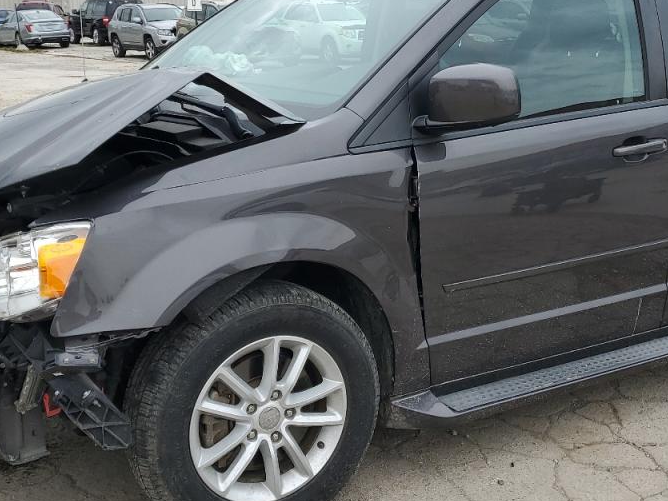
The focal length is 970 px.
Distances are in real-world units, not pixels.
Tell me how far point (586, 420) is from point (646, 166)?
41.5 inches

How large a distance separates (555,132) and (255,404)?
1.36m

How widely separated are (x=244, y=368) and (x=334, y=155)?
2.28ft

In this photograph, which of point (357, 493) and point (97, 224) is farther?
point (357, 493)

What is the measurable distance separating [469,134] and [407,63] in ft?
1.00

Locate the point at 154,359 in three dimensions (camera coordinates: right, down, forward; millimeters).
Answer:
(-501, 305, 2777)

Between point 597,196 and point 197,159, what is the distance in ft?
4.61

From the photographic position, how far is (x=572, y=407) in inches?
155

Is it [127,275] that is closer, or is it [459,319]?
[127,275]

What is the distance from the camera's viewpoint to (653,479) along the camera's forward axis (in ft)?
10.9

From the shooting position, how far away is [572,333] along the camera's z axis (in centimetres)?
348

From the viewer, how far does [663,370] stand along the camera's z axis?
429cm

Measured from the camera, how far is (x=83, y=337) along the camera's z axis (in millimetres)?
2643

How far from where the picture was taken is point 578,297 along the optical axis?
343 cm

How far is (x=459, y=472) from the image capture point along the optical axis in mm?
3415

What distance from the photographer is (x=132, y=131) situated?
297 centimetres

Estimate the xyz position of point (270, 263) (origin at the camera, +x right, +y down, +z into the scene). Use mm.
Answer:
(-180, 37, 2807)

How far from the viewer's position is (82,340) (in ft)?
8.70

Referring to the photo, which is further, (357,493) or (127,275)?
(357,493)

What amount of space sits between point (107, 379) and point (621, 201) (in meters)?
1.85

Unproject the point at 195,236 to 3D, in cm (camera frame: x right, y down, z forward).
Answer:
(-38, -4, 274)
